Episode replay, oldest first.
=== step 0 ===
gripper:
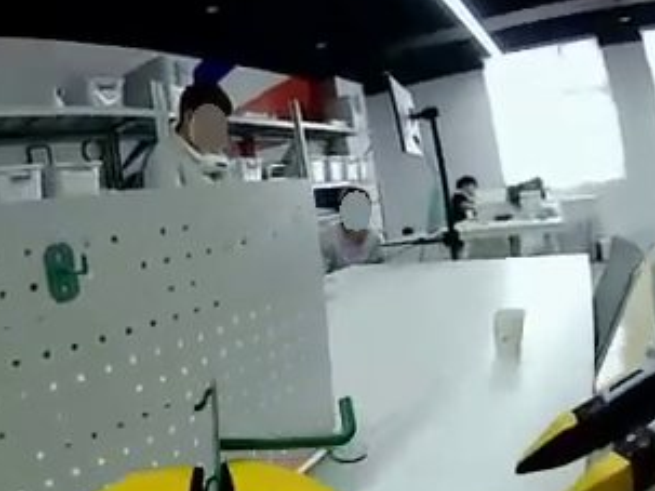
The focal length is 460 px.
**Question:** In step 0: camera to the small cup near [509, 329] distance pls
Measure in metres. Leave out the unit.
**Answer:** 0.85

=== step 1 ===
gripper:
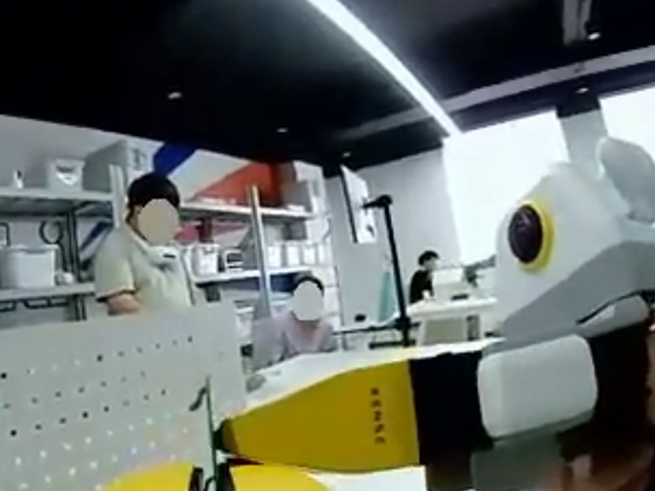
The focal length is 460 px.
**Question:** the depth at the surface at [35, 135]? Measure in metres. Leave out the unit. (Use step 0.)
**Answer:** 2.41

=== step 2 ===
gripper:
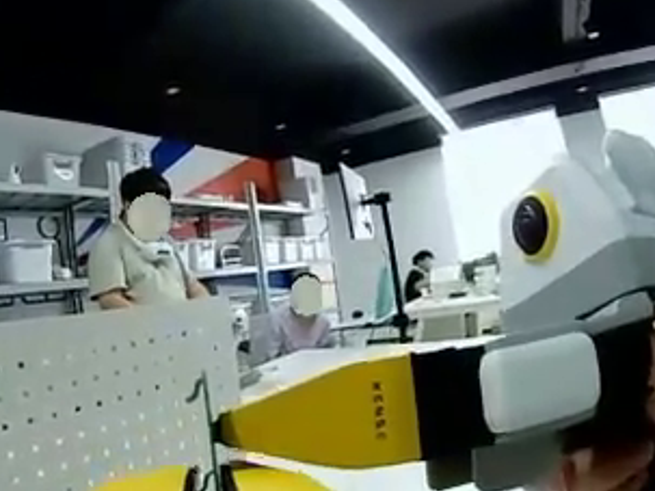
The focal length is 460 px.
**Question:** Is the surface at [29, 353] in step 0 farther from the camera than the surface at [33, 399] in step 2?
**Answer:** Nope

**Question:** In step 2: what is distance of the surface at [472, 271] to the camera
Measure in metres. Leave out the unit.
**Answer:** 4.06

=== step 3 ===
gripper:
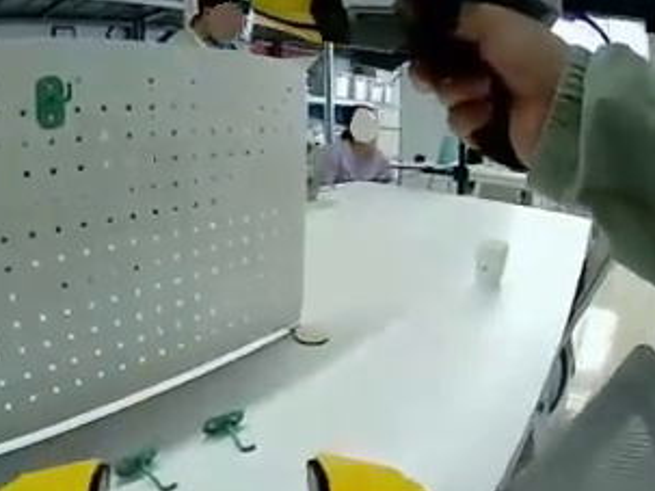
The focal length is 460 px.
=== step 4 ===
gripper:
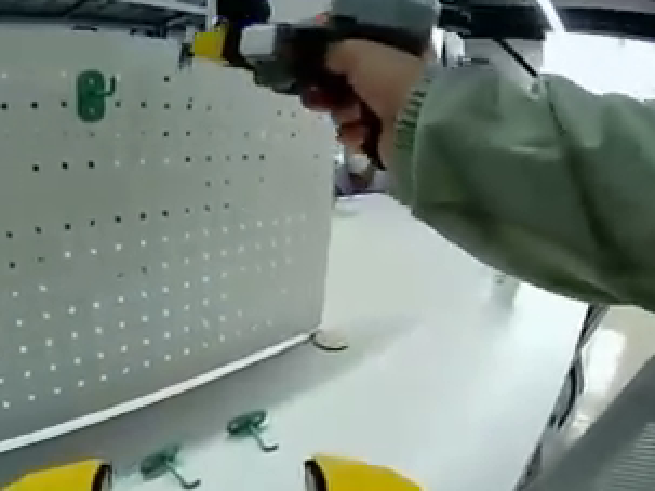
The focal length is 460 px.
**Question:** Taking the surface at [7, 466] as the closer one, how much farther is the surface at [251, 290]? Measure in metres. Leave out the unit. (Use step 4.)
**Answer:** 0.24

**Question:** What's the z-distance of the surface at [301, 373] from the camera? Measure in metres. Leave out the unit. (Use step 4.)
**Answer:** 0.55

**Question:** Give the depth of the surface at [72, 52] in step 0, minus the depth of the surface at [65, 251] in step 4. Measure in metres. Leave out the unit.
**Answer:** 2.41

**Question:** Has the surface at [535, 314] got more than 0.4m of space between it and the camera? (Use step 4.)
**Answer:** Yep

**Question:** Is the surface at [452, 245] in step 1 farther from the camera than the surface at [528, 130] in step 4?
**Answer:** Yep

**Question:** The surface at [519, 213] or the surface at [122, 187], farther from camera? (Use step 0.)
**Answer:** surface at [519, 213]

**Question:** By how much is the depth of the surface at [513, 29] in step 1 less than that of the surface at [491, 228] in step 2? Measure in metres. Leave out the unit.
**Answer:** 1.94

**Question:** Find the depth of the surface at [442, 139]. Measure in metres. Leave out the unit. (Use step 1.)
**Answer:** 6.02

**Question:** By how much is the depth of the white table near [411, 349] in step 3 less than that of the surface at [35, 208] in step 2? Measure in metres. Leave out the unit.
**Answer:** 1.99

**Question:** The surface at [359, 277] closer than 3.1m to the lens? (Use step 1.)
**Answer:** Nope

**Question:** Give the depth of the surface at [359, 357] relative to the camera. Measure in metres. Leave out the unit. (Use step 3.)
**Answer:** 0.58

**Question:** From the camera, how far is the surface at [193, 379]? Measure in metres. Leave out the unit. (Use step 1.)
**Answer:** 0.49

